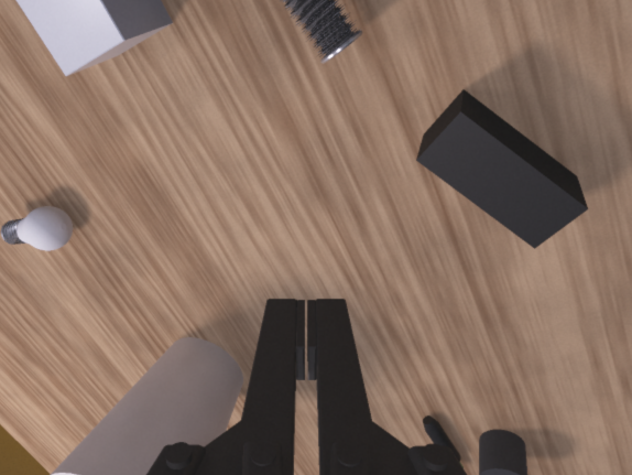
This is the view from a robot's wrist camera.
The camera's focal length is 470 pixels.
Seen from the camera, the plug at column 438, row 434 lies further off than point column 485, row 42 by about 123 millimetres.
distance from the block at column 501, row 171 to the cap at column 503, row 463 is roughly 190 millimetres
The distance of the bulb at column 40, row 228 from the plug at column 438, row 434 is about 281 millimetres.
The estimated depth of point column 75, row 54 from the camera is 195 millimetres.
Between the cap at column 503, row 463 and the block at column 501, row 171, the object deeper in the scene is the cap.
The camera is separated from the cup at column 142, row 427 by 272 millimetres.
